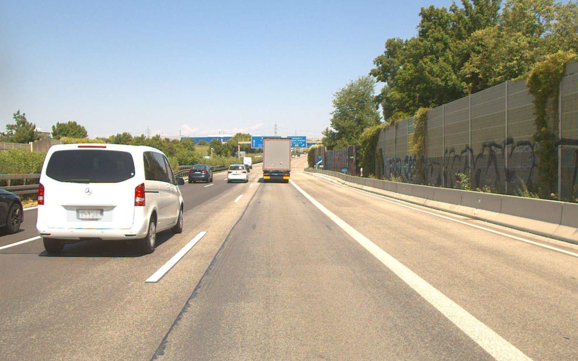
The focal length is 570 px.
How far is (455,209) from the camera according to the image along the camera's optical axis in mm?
20744

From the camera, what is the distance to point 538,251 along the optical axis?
35.5 ft

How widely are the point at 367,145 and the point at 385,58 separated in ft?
27.1

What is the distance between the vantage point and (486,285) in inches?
300

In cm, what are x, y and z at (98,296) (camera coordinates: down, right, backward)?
(129, -224, -671)

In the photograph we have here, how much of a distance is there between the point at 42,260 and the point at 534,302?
7258mm

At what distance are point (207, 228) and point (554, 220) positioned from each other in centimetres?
840

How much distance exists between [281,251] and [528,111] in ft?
42.3

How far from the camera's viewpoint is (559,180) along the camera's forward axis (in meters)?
17.5

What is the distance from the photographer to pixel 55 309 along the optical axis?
6081 mm

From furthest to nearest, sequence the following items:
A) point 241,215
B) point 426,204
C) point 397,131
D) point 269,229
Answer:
point 397,131
point 426,204
point 241,215
point 269,229

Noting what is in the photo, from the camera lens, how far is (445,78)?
115 ft

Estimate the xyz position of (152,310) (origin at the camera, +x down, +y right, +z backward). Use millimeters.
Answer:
(1327, -1459, -6121)

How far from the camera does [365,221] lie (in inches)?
646

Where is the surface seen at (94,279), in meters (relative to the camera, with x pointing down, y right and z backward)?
(1.27, -2.60, -7.67)

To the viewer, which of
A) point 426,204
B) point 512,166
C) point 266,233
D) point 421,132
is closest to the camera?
point 266,233

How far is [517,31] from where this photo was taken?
87.6 feet

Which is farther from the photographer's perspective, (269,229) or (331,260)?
(269,229)

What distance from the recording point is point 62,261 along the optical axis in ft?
30.0

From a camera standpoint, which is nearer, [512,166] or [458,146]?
[512,166]

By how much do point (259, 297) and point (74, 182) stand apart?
3.22 metres

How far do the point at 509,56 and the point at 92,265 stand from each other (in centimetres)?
2250

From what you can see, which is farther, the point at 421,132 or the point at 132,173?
the point at 421,132
